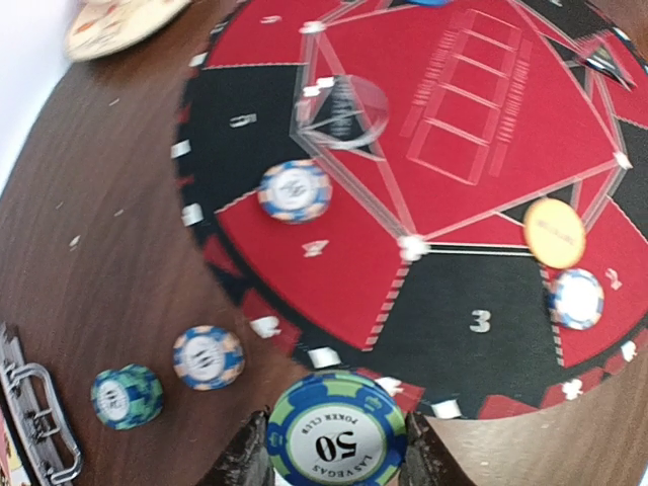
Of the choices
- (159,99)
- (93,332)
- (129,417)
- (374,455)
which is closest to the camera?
(374,455)

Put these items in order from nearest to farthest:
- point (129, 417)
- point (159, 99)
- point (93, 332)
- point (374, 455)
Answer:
point (374, 455) < point (129, 417) < point (93, 332) < point (159, 99)

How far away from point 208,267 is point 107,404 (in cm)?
11.9

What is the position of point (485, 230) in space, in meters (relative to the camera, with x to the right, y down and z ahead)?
(0.100, -0.015, 0.207)

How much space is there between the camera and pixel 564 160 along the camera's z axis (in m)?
0.212

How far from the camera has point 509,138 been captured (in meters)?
0.218

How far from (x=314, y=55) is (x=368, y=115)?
0.259 feet

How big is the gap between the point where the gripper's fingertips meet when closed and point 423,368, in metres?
0.117

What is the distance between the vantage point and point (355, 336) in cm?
20.2

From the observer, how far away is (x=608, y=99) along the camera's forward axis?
21.8 centimetres

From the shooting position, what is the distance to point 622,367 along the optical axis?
0.589 ft

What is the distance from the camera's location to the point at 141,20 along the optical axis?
0.898ft

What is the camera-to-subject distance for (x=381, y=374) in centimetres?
19.7

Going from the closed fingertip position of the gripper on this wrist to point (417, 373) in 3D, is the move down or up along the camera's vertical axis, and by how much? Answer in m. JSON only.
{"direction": "down", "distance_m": 0.020}

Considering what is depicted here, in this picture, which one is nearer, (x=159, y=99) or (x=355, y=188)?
(x=355, y=188)

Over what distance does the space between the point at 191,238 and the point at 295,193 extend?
0.082 metres

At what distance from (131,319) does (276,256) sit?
0.123m

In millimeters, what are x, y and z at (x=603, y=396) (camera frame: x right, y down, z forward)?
(196, 104, 178)

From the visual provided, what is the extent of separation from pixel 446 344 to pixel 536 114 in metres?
0.189

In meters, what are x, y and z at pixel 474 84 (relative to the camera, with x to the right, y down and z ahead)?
(0.110, -0.132, 0.229)

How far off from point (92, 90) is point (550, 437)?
512 millimetres

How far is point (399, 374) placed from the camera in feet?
0.642

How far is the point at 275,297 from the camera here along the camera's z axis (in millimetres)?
211

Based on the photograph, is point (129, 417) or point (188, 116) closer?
point (129, 417)

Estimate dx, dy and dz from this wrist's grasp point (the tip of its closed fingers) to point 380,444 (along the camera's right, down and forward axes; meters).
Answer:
(0.012, -0.001, -0.011)

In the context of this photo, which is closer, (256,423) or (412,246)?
(256,423)

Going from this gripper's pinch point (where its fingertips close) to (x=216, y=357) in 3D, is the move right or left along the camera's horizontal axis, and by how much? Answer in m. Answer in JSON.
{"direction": "left", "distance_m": 0.072}
